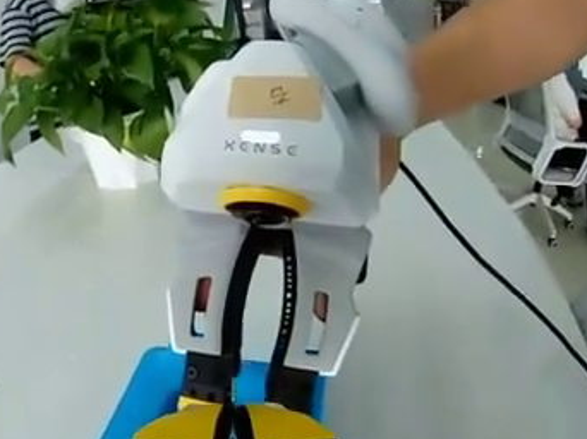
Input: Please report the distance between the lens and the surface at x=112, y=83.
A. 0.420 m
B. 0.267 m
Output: A
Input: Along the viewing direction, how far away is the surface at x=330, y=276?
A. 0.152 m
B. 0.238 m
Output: A
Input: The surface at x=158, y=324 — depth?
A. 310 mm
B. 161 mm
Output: A
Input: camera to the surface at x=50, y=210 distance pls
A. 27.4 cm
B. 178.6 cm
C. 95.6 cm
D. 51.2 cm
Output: D
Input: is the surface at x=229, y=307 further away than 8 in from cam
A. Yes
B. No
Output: B
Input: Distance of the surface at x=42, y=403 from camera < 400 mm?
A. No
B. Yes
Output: B
